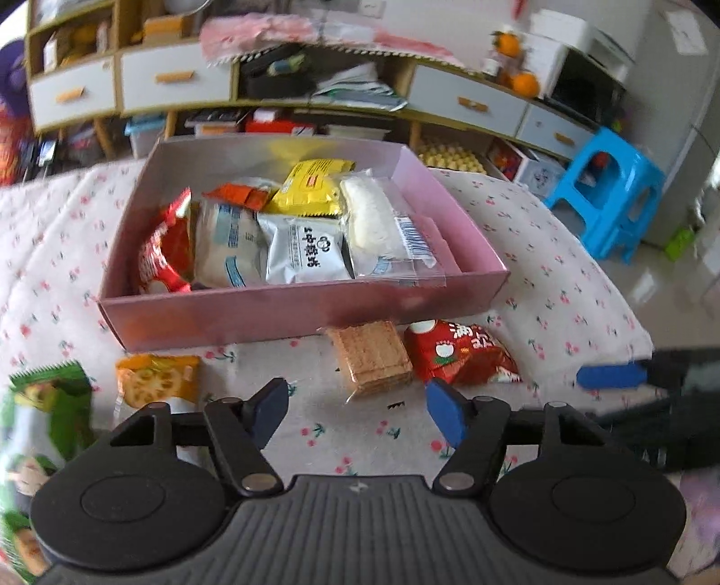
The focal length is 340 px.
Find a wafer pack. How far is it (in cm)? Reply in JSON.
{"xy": [371, 355], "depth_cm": 17.7}
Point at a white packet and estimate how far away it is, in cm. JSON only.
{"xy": [306, 249], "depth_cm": 21.6}
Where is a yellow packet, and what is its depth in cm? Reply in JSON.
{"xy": [310, 186], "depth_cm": 25.0}
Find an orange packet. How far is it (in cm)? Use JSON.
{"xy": [157, 380], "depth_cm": 14.2}
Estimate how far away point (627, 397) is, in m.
0.213
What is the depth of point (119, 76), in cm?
62.4
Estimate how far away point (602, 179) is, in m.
1.128
